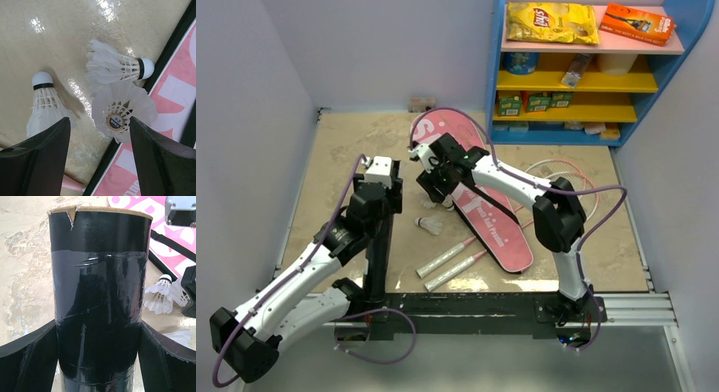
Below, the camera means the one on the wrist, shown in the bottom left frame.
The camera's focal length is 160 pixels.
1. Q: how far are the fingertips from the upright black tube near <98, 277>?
approx. 7.1 cm
